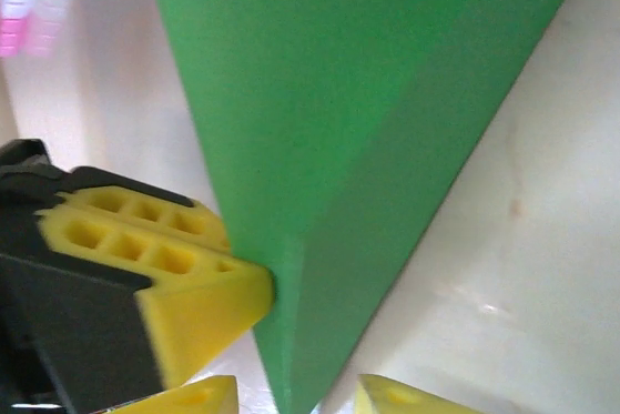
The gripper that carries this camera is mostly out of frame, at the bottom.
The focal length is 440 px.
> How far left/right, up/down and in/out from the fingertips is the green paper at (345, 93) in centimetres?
right 0.9 centimeters, up 6.0 centimeters, forward 2.0 centimeters
